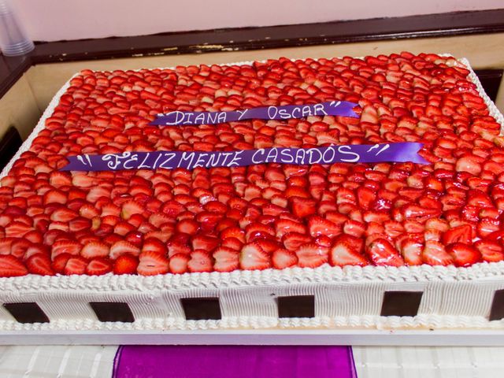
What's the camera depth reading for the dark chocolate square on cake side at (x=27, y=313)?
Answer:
76.8 cm
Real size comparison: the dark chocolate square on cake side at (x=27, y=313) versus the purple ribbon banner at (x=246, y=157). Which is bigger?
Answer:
The purple ribbon banner
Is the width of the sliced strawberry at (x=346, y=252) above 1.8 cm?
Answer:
Yes
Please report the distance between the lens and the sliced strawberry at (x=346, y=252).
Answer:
72.4 cm
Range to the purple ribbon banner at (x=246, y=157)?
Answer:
85.6 cm
